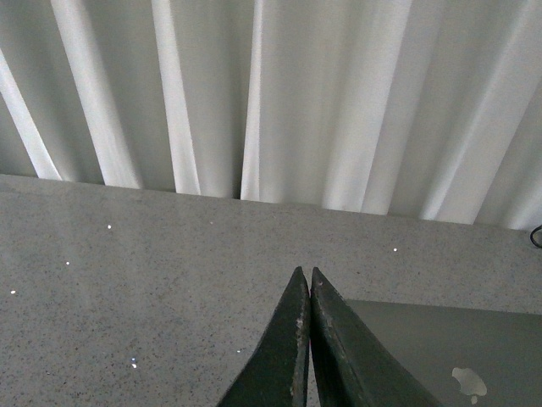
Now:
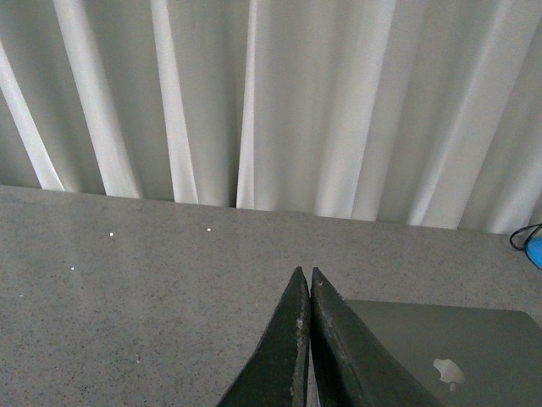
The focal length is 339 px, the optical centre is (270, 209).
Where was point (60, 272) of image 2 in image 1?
[55, 267]
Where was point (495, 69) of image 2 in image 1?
[525, 51]
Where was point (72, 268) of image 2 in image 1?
[67, 263]
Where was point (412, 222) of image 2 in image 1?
[425, 216]
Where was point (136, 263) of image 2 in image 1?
[135, 258]
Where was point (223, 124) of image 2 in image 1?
[227, 111]
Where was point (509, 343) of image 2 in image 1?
[533, 351]
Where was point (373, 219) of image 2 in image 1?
[384, 212]
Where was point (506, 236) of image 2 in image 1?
[526, 232]
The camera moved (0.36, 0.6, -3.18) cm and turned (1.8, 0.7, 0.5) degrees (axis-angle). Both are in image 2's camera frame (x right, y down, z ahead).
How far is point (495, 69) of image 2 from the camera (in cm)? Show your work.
Same point in image 1: (525, 51)
Lens distortion: small
Corrected for the turn = (525, 51) rotated by (-1.8, -0.7, -0.5) degrees = (514, 63)
Parallax in x = 514 - 495 = 19 px
Pixels from centre = 514 - 270 = 244 px
Depth = (focal length × move right - pixels from centre × move ahead) / parallax = (339 × 0.36 - 244 × (-3.18)) / 19 = (122.04 - (-775.92)) / 19 = 897.96 / 19 = 47.3 cm
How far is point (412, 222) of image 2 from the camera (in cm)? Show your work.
Same point in image 1: (425, 216)
Lens distortion: small
Corrected for the turn = (425, 216) rotated by (-1.8, -0.7, -0.5) degrees = (420, 225)
Parallax in x = 420 - 412 = 8 px, too small to triangulate
Depth by eye ≈ 66.7 cm
